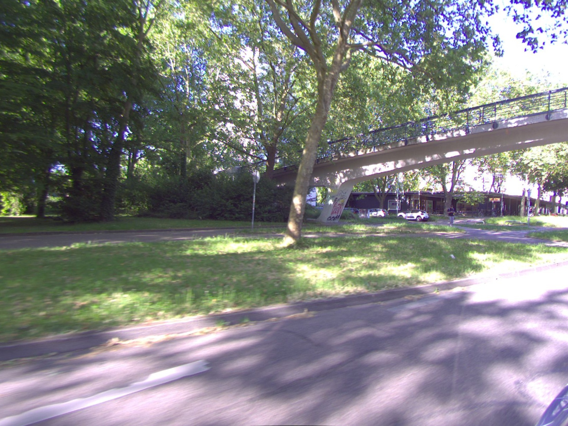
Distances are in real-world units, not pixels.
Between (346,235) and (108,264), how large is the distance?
32.8 feet

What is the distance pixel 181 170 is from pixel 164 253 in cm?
2047

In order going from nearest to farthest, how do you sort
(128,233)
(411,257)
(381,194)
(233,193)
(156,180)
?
(411,257)
(128,233)
(233,193)
(156,180)
(381,194)

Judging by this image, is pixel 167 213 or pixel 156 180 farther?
pixel 156 180

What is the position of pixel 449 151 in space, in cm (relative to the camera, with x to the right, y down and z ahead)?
(968, -348, 2033)

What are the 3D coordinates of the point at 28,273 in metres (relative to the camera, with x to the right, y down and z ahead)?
(-4.65, 1.06, 6.58)

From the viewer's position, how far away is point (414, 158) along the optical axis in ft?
67.8

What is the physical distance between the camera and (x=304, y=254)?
9.86 m

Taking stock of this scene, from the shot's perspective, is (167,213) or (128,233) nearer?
(128,233)

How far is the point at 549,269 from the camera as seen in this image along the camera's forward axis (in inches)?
357

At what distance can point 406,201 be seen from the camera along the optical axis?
194 ft

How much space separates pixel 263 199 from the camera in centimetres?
2223

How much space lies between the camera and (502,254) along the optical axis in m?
10.2

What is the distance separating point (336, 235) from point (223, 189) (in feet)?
34.6

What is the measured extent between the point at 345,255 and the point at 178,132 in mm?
17738

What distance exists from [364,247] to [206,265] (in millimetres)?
5338

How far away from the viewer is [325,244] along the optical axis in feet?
38.8

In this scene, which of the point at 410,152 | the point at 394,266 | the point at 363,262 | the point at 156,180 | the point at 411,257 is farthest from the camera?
the point at 156,180

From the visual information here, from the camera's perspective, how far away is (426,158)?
66.1 feet

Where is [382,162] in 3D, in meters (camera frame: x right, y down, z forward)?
(6.29, -3.12, 22.22)

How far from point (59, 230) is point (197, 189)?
54.5 feet

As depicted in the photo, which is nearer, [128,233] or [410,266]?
[410,266]

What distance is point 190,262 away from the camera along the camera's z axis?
8027 millimetres
